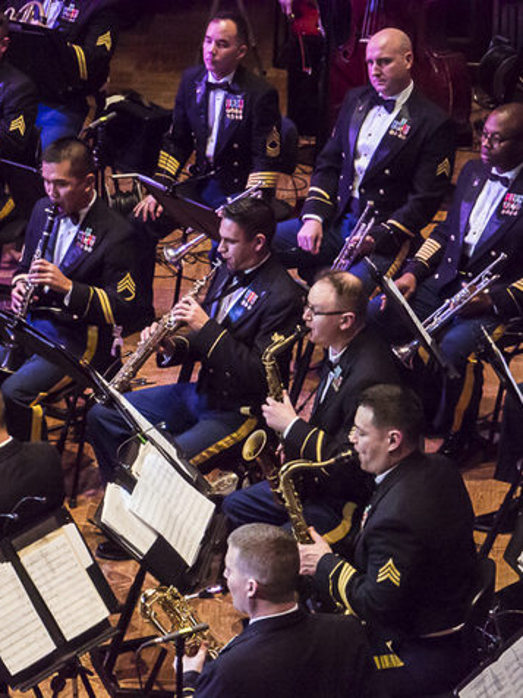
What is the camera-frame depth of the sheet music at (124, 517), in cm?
1030.5
